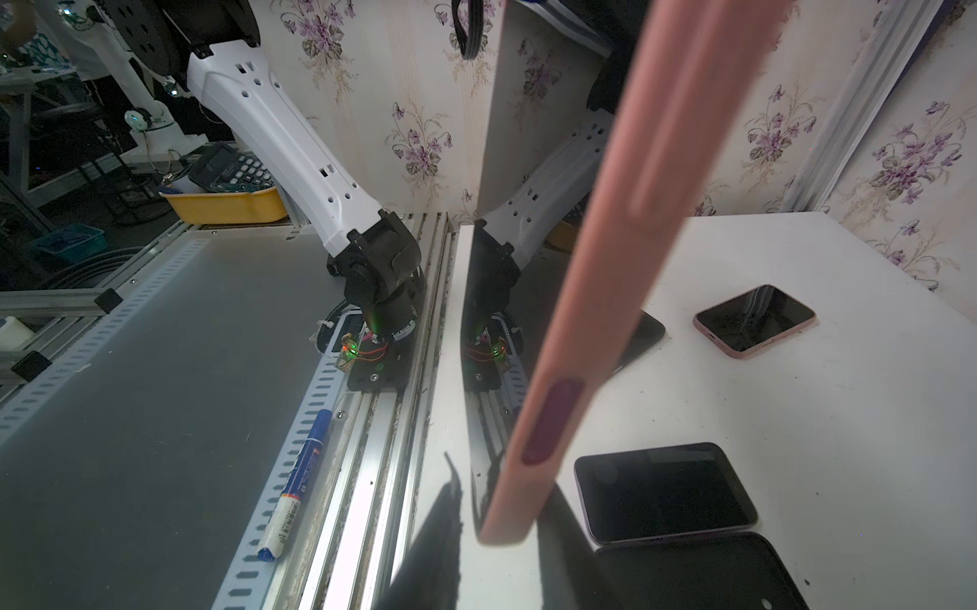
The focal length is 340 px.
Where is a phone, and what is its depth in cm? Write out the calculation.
Position in the image: (663, 492)
Endpoints: (581, 502), (741, 484)
Span in pixels = sqrt((741 - 581)**2 + (502 - 484)**2) = 161 px
Physical span ~ 14.8 cm
Depth = focal length * physical span / span in pixels = 340 * 14.8 / 161 = 31.3 cm
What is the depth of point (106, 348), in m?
0.48
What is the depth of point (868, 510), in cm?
30.1
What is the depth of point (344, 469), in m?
0.34
